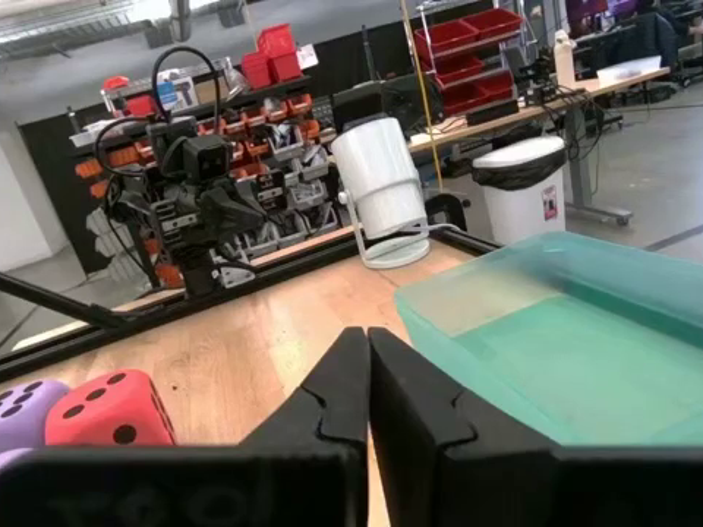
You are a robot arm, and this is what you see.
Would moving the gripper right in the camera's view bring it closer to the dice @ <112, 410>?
No.

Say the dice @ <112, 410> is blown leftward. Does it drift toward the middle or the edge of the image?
The edge.

